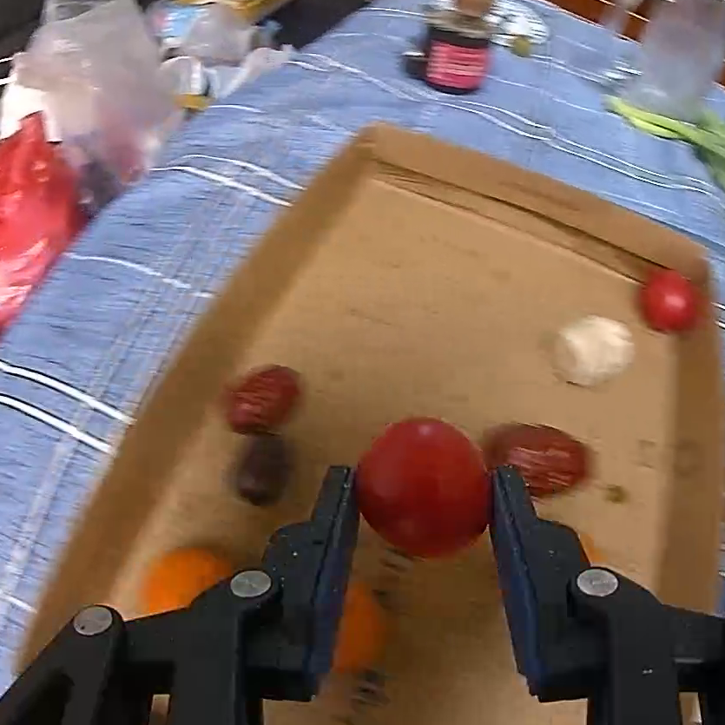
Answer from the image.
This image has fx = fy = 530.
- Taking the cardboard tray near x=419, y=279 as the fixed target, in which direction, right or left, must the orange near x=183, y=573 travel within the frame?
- right
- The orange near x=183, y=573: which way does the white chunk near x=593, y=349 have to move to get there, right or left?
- left
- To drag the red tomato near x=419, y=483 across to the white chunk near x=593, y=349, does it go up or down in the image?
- up
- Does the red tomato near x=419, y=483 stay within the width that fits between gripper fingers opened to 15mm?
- no
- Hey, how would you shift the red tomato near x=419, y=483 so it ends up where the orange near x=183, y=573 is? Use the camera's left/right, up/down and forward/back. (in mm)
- left 73mm; down 42mm; forward 34mm
